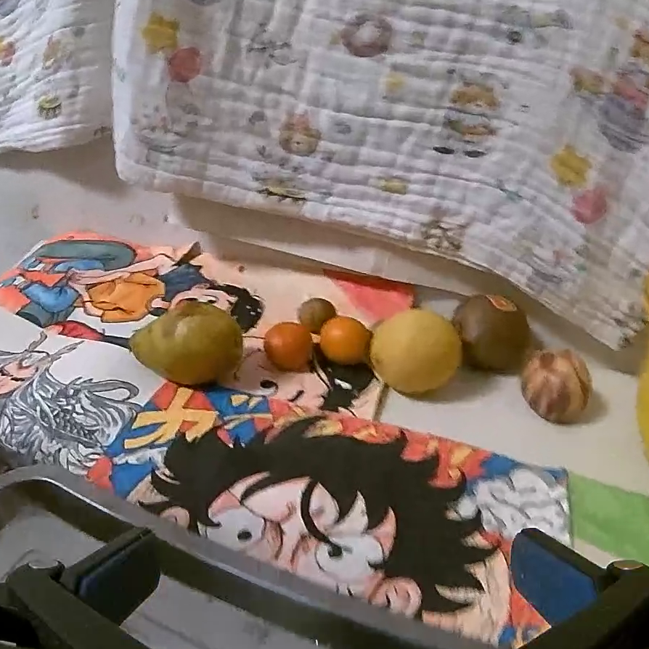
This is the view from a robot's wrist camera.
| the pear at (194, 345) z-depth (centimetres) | 32 |
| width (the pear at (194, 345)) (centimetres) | 6 |
